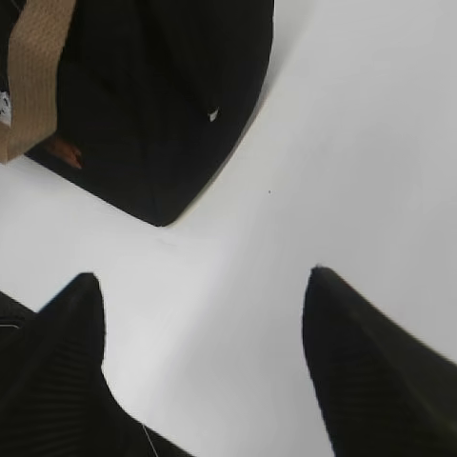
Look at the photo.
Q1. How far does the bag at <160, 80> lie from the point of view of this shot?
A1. around 9.3 inches

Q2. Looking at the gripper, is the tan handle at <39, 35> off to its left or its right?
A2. left

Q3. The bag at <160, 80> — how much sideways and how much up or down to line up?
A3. left: 0.8 inches, then up: 1.4 inches

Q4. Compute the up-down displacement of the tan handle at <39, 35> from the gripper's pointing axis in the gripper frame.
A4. up: 2.2 inches

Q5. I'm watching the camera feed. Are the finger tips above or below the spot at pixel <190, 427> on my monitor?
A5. above

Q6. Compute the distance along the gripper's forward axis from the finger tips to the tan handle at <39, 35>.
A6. around 5.3 inches

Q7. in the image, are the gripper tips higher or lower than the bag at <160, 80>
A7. lower

